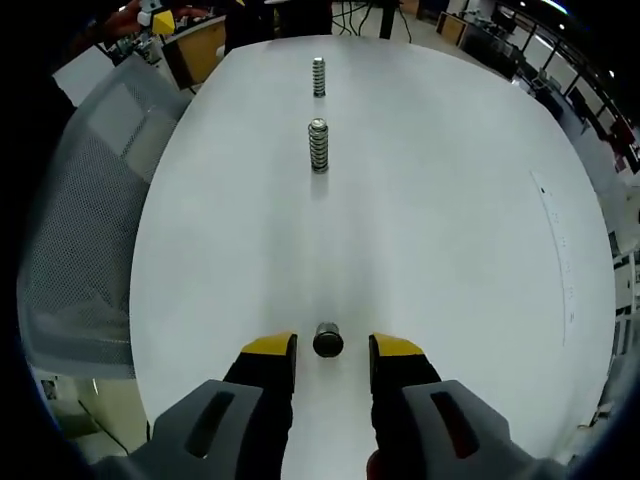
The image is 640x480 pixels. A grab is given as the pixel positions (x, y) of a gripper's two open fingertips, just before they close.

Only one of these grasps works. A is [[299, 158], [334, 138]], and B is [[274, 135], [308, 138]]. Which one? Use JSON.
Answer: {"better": "A", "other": "finger_hits_object"}

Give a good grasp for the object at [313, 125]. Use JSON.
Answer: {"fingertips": [[302, 168], [334, 132]]}

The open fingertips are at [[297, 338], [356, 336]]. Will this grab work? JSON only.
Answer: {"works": true}

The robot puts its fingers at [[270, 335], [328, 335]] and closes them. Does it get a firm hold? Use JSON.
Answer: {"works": false, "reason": "finger_hits_object"}

